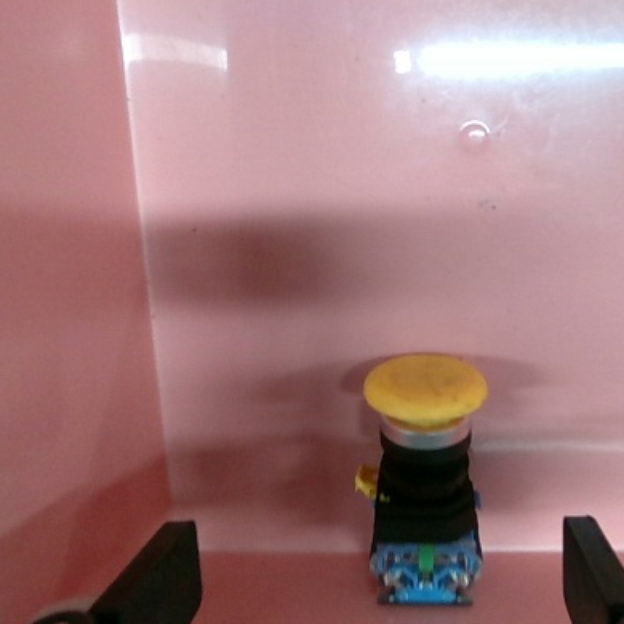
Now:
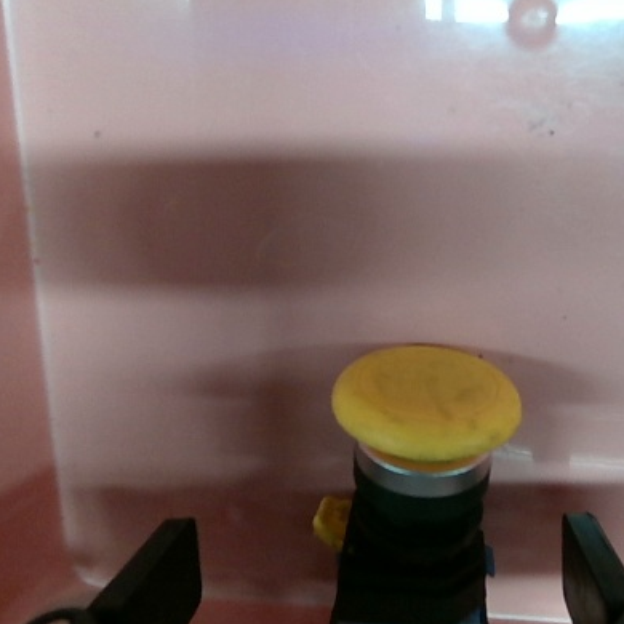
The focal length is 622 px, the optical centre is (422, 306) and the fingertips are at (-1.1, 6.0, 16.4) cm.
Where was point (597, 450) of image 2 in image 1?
[546, 418]
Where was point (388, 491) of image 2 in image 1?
[403, 447]
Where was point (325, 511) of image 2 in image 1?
[363, 471]
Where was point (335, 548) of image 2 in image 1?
[371, 496]
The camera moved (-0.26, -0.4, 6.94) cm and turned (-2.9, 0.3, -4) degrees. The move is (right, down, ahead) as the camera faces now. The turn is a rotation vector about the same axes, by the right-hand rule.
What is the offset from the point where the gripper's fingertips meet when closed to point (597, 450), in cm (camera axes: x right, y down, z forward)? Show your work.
Same point in image 1: (546, 418)
Lens distortion: small
Without the rotation = (546, 418) rotated by (2.9, -0.3, 4) degrees = (535, 394)
Shift in x = 535 − 597 = -62 px
Pixels from centre = 535 − 422 = 113 px
Depth = (focal length × move right − pixels from centre × move ahead) / shift = (622 × (-0.26) − 113 × 6.94) / (-62) = (-161.72 − 784.22) / (-62) = -945.94 / (-62) = 15.3 cm
Right of the camera = (x − centre x) × depth / focal length = (597 − 422) × 15.3 / 622 = 4.3 cm
Down from the camera = (y − centre y) × depth / focal length = (450 − 306) × 15.3 / 622 = 3.5 cm
Offset = (right, down, depth) − fingertips = (4.3, 3.5, 15.3) − (-1.1, 6.0, 16.4) = (5.4, -2.5, -1.1) cm
Would the fingertips close on that exact spot? no
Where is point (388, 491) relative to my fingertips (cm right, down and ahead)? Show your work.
Same point in image 1: (403, 447)
Lens distortion: small
Without the rotation = (403, 447) rotated by (2.9, -0.3, 4) degrees = (391, 413)
Shift in y = 413 − 491 = -78 px
Pixels from centre = 413 − 306 = 107 px
Depth = (focal length × move down − pixels from centre × move ahead) / shift = (622 × (-0.4) − 107 × 6.94) / (-78) = (-248.8 − 742.58) / (-78) = -991.38 / (-78) = 12.7 cm
Right of the camera = (x − centre x) × depth / focal length = (388 − 422) × 12.7 / 622 = -0.7 cm
Down from the camera = (y − centre y) × depth / focal length = (491 − 306) × 12.7 / 622 = 3.8 cm
Offset = (right, down, depth) − fingertips = (-0.7, 3.8, 12.7) − (-1.1, 6.0, 16.4) = (0.4, -2.2, -3.7) cm
Would the fingertips close on that exact spot? no
